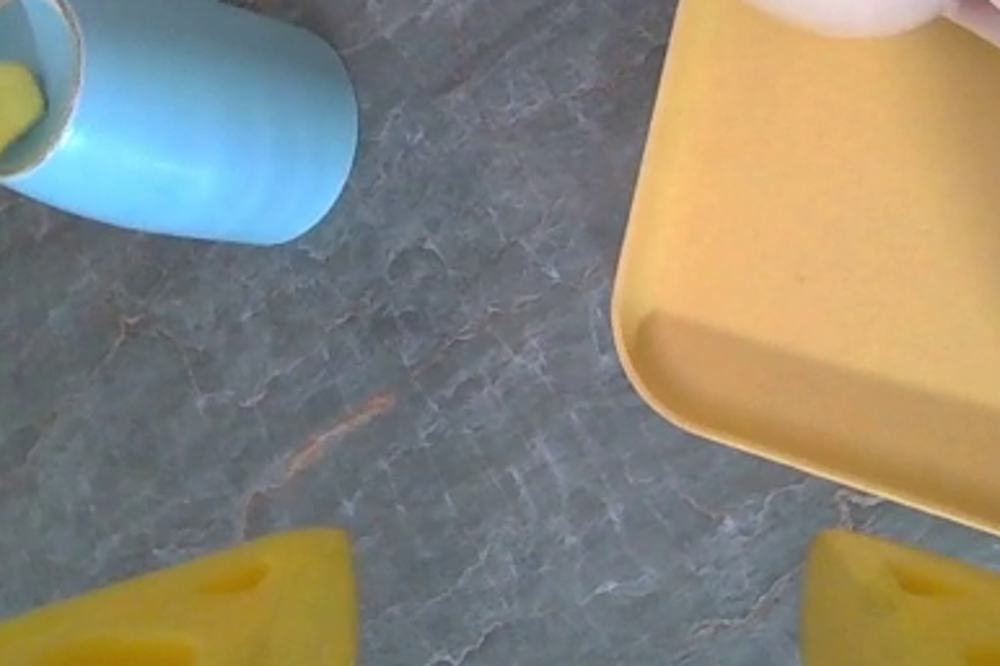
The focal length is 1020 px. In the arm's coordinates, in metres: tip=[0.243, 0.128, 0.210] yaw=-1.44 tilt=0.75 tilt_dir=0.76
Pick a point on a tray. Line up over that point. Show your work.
Tray: at (905, 309)
Going straight down, the gripper lands at: (940, 414)
Error right in the picture ~ -0.008 m
Error up in the picture ~ 0.027 m
Picture right, in the arm's axes = (cos(yaw), sin(yaw)) = (cos(-1.44), sin(-1.44)) = (0.130, -0.991)
Picture up, in the arm's axes = (-sin(yaw), cos(yaw)) = (0.991, 0.130)
Move = error right * picture right + error up * picture up = -0.008 * (0.130, -0.991) + 0.027 * (0.991, 0.130) = (0.026, 0.011) m
New position = tip + move = (0.243, 0.128) + (0.026, 0.011) = (0.269, 0.139) m
Distance to move = sqrt(0.026**2 + 0.011**2) = 0.028 m
Already lined up (within 0.02 m)? 0.028 >= 0.02, so no
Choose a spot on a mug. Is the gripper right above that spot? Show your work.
Mug: at (180, 117)
Going straight down, the gripper lands at: (940, 414)
Error right in the picture ~ -0.202 m
Error up in the picture ~ 0.086 m
Picture right, in the arm's axes = (cos(yaw), sin(yaw)) = (cos(-1.44), sin(-1.44)) = (0.130, -0.991)
Picture up, in the arm's axes = (-sin(yaw), cos(yaw)) = (0.991, 0.130)
Move = error right * picture right + error up * picture up = -0.202 * (0.130, -0.991) + 0.086 * (0.991, 0.130) = (0.059, 0.211) m
New position = tip + move = (0.243, 0.128) + (0.059, 0.211) = (0.302, 0.339) m
Distance to move = sqrt(0.059**2 + 0.211**2) = 0.219 m
Lined up (within 0.02 m)? 0.219 >= 0.02, so no
